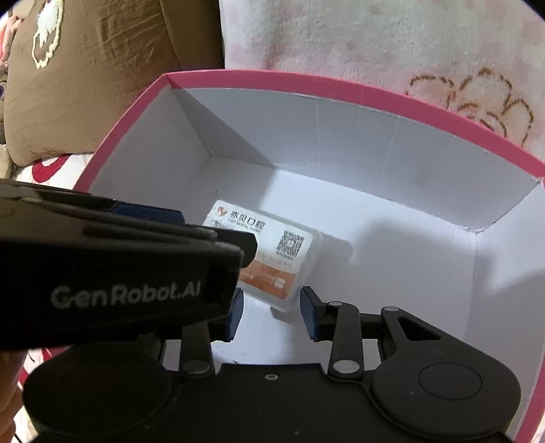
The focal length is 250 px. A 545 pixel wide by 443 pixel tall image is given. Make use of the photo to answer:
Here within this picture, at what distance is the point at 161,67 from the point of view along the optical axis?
0.553 ft

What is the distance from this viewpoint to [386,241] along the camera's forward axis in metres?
0.196

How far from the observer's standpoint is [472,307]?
0.518ft

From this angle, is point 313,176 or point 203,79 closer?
point 203,79

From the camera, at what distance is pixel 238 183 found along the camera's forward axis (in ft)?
0.780

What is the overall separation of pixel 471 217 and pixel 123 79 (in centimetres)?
36.1

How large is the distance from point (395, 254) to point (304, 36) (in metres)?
0.190

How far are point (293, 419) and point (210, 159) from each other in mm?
251

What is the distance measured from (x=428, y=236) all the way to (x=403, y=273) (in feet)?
0.142

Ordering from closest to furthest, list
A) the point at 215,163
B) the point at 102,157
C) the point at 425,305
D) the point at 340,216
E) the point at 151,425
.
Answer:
the point at 151,425, the point at 102,157, the point at 425,305, the point at 340,216, the point at 215,163

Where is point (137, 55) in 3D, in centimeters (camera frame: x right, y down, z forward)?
(-11.8, -16.1, 16.0)

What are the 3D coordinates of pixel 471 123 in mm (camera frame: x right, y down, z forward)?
(131, -74, 114)

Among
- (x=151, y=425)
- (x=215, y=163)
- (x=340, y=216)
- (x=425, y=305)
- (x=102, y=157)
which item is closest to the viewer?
(x=151, y=425)

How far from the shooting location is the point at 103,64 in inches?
6.80

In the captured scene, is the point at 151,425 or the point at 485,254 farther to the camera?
the point at 485,254

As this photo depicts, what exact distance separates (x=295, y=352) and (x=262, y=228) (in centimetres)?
9.9

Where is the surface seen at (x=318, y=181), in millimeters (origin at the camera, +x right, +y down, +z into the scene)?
(45, -51, 227)

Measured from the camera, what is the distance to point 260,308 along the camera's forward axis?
19.5cm

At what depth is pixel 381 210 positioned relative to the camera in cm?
20.7

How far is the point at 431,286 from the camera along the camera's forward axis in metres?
0.176

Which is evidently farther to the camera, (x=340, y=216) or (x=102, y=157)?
(x=340, y=216)

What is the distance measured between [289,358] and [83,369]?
158 mm

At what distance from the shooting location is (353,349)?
65 mm
